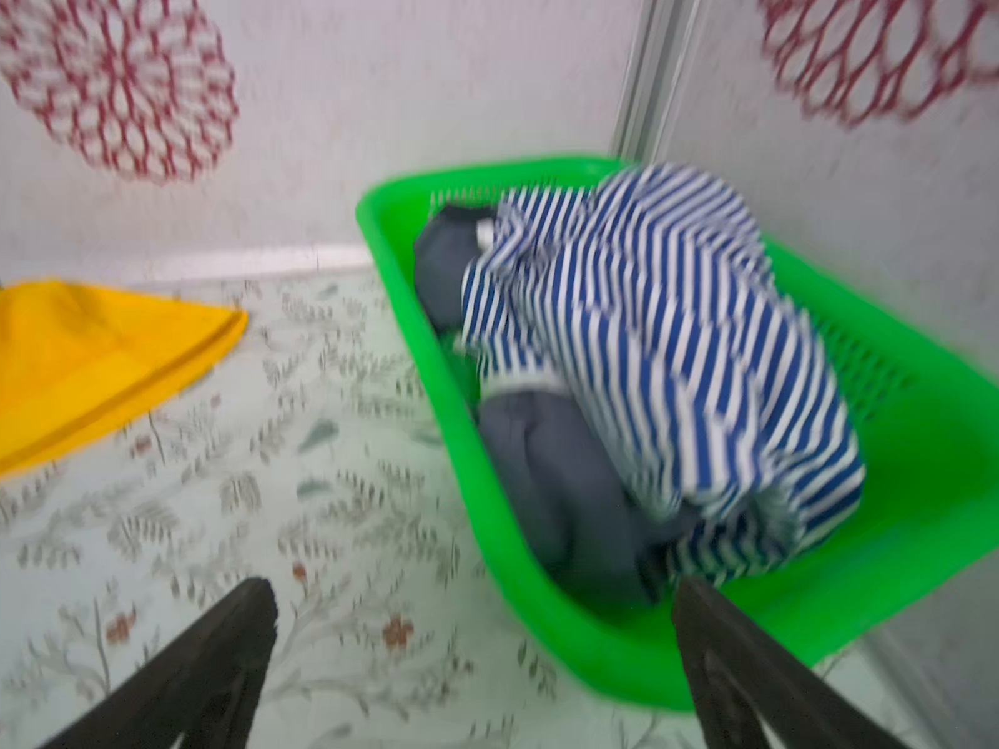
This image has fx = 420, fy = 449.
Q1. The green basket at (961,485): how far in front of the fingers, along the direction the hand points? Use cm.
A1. 9.0 centimetres

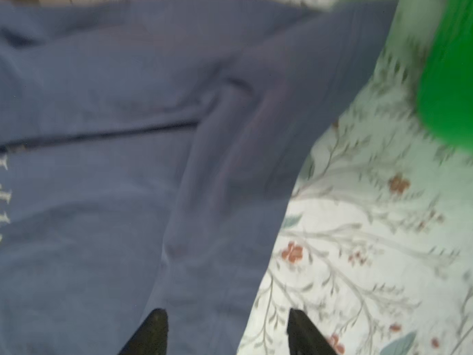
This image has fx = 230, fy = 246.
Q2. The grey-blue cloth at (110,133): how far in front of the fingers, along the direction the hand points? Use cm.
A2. 11.9 centimetres

